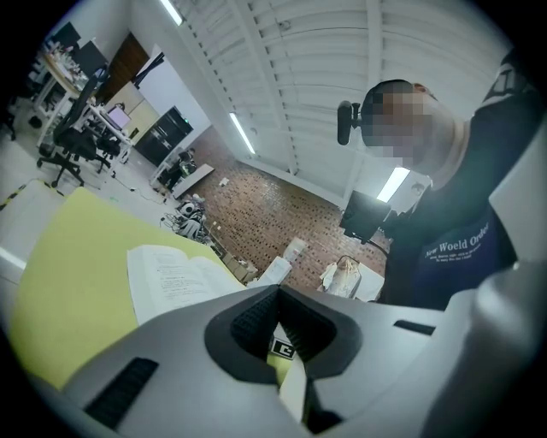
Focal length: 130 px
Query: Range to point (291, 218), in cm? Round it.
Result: 278 centimetres
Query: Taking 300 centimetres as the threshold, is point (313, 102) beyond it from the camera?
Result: no
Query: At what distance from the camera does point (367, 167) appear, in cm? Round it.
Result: 180 centimetres
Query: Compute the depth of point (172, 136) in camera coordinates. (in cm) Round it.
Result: 528 centimetres
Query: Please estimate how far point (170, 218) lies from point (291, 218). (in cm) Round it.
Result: 250 centimetres
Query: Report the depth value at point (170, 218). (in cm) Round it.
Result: 214 centimetres
